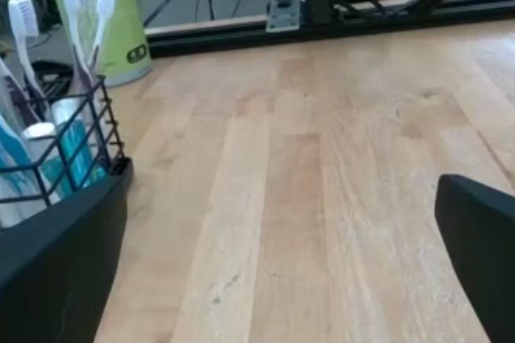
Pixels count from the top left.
Should you shift left or right to be lined up with the toothbrush located at <19, 5>?
A. left
B. right
=> A
find the forward offset of the toothbrush located at <19, 5> from the fingertips along the gripper's axis
A. 254 mm
B. 369 mm
=> A
The toothbrush located at <19, 5> relative to the end effector axis, up/down, as seen from the wrist camera?
=> up: 1 mm
